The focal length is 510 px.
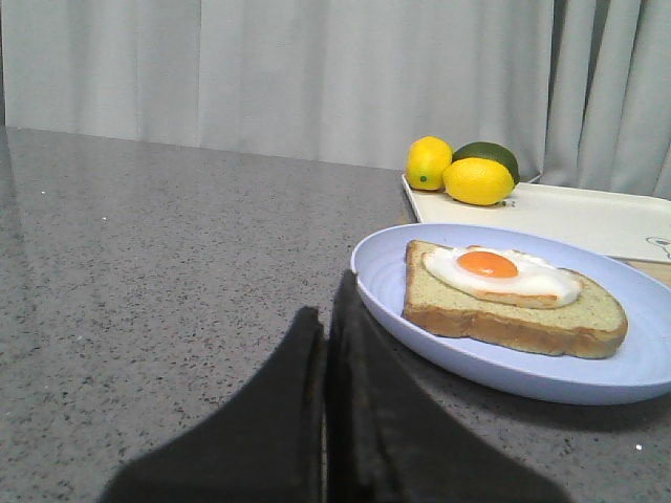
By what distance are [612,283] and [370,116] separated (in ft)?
1.501

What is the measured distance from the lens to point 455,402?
0.882 ft

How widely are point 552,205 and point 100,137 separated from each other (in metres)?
0.658

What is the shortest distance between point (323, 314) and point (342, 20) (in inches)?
20.25

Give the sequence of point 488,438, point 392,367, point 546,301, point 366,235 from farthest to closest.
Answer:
point 366,235 > point 546,301 > point 488,438 > point 392,367

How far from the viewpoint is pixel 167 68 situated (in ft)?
2.433

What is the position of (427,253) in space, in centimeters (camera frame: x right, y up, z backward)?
(6.8, -1.9, -38.3)

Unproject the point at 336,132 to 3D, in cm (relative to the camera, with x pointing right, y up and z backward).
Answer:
(0.0, 14.5, -77.8)

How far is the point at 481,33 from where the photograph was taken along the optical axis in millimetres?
722

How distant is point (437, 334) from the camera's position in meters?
0.318

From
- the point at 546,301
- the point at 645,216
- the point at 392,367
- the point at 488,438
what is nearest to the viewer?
the point at 392,367

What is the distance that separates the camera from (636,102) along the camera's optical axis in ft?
2.479

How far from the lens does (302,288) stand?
1.227ft

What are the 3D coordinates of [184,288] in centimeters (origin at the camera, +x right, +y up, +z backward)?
(-10.5, -4.2, -35.7)

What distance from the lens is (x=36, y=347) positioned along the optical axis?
0.276 m

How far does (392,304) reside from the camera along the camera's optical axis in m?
0.350

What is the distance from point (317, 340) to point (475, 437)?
4.6 cm

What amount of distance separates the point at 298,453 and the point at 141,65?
77.8 centimetres

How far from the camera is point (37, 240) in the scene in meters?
0.409

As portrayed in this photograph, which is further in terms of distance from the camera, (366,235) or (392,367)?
(366,235)

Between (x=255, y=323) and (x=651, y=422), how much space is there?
0.226 m

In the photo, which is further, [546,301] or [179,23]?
[179,23]

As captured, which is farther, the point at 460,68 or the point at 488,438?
the point at 460,68
